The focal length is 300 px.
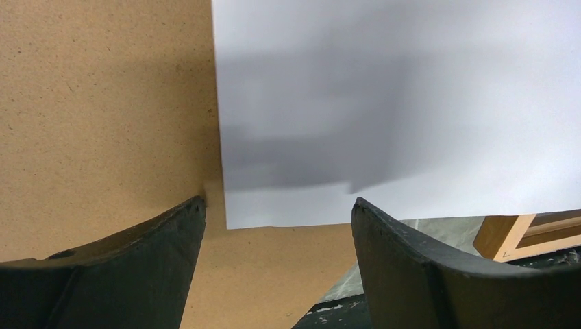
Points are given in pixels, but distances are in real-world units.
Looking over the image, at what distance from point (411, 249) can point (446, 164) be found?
0.10 m

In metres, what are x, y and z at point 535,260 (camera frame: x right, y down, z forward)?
(0.238, 0.091, 0.283)

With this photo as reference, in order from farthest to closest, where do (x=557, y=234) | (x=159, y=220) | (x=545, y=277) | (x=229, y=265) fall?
(x=557, y=234) → (x=229, y=265) → (x=159, y=220) → (x=545, y=277)

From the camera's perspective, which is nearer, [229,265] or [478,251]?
[229,265]

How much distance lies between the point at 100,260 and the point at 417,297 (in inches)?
3.01

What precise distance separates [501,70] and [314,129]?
92mm

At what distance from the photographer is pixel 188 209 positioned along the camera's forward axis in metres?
0.12

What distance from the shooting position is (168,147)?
131mm

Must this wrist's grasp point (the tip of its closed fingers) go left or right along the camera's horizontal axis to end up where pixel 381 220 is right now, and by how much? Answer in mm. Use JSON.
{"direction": "right", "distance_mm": 39}

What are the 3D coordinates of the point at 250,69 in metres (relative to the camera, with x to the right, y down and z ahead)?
(-0.015, -0.038, 0.116)

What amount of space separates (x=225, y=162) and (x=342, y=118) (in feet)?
0.19

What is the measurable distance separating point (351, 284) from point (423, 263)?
18.6cm

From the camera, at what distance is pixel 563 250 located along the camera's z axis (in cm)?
28.1

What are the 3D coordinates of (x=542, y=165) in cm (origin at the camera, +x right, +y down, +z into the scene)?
(15.5, -0.1, 17.9)

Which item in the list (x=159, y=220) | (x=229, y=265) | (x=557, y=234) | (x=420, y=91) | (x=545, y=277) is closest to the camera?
(x=545, y=277)

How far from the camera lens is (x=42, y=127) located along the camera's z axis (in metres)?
0.12

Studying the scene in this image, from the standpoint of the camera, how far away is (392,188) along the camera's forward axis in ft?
0.55

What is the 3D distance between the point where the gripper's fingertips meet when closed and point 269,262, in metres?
0.06

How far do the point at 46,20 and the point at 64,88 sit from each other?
2.3cm

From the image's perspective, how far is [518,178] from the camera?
0.594 ft

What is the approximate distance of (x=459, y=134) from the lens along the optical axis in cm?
15.4

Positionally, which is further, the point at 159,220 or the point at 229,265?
the point at 229,265

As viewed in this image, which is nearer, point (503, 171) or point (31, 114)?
point (31, 114)

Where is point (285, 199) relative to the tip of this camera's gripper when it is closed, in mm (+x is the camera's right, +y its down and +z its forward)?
(4, 0, 10)

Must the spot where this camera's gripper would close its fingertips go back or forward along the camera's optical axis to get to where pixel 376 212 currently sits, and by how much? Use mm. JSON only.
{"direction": "back", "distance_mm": 33}

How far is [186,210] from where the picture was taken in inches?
4.77

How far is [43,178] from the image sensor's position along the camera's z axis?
0.419ft
